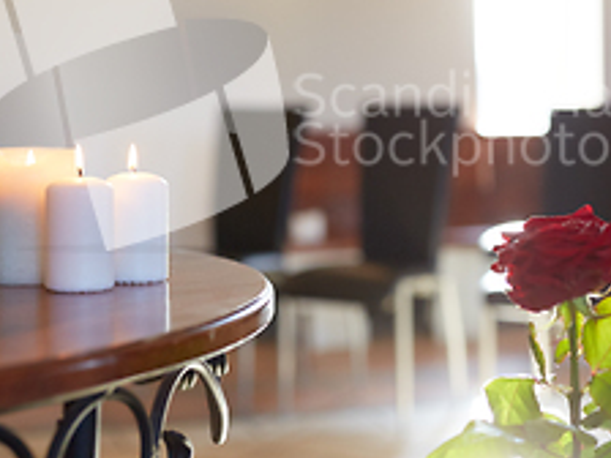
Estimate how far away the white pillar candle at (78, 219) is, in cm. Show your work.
Edge pixels: (78, 144), (78, 293)
Real size ≈ 13.1 cm
Apparent size = 293 - 144 = 149 px
Focal length ≈ 1090 px
Depth = focal length × real size / apparent size = 1090 × 13.1 / 149 = 95.8 cm
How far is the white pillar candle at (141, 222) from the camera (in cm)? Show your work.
Edge pixels: (135, 144), (145, 284)
Real size ≈ 13.1 cm
Apparent size = √((145 - 135)² + (284 - 144)²) = 140 px
Depth = focal length × real size / apparent size = 1090 × 13.1 / 140 = 102.0 cm
